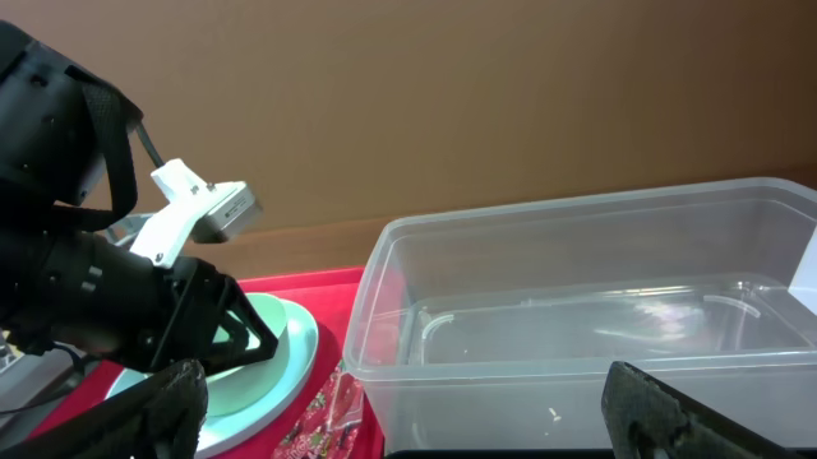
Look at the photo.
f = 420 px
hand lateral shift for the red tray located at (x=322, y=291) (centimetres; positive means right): -9.5
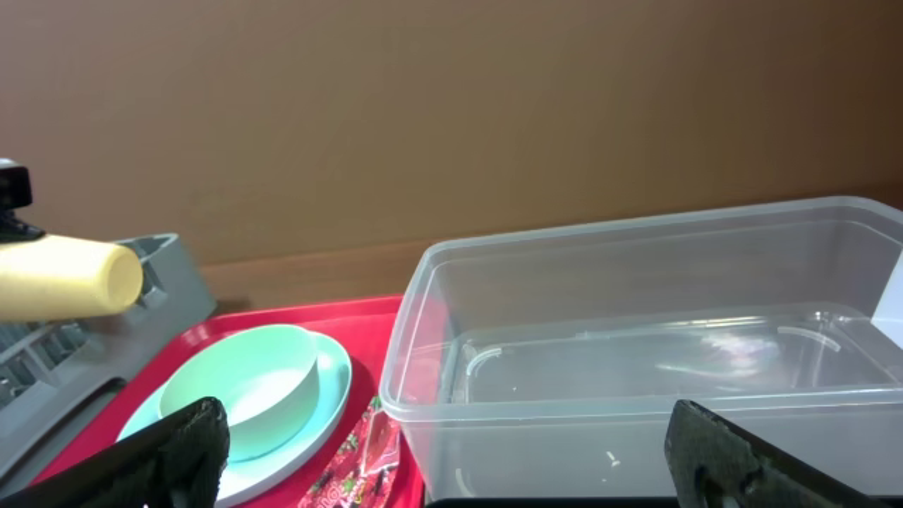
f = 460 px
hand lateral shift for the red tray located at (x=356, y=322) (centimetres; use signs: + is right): -9.5
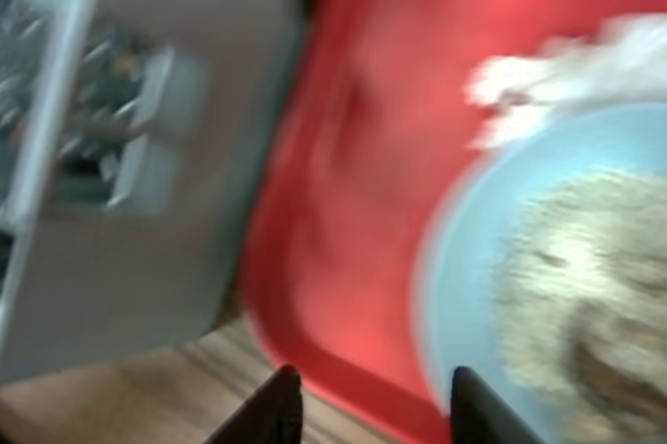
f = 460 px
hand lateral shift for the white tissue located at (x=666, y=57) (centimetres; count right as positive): 8.5
